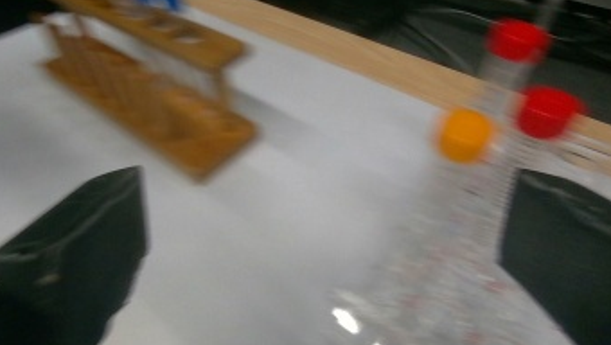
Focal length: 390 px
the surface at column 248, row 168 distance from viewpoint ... 29.9 cm
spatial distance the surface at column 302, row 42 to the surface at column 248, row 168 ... 23.2 cm
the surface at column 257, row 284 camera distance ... 23.4 cm
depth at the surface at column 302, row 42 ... 46.7 cm
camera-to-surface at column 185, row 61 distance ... 25.6 cm
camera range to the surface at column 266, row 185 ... 28.7 cm
